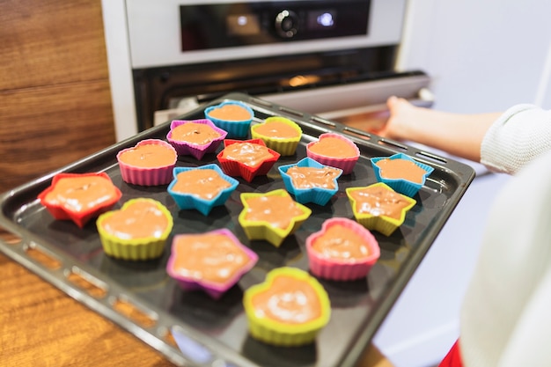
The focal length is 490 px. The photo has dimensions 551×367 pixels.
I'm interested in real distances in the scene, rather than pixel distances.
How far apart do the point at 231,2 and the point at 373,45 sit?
1.21 ft

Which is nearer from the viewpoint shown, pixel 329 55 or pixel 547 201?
pixel 547 201

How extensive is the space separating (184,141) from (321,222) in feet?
0.75

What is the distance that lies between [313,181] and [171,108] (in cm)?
39

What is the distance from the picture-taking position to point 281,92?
925 mm

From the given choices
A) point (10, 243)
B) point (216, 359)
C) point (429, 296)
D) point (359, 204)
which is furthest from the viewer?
point (429, 296)

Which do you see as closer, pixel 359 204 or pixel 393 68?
pixel 359 204

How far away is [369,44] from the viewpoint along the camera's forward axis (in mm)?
1095

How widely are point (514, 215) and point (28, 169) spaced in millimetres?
757

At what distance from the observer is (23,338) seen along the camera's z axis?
0.67 m

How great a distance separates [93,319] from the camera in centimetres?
72

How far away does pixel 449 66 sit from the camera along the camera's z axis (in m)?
1.09

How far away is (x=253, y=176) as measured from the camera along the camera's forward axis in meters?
0.65

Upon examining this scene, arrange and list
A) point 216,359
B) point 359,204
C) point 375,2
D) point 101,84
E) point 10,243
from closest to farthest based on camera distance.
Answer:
point 216,359 → point 10,243 → point 359,204 → point 101,84 → point 375,2

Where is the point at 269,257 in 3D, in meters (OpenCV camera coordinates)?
(-0.01, 0.08, 0.54)

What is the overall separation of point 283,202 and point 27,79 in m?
0.48

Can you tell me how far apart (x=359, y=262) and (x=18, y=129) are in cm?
61

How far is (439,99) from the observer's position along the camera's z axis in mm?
1129

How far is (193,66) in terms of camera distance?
92cm

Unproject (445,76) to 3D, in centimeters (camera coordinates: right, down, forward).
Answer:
(38, -24, 110)

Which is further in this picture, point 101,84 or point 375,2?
point 375,2

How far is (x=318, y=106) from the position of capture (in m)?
0.97

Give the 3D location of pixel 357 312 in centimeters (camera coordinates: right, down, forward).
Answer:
(8, 12, 47)
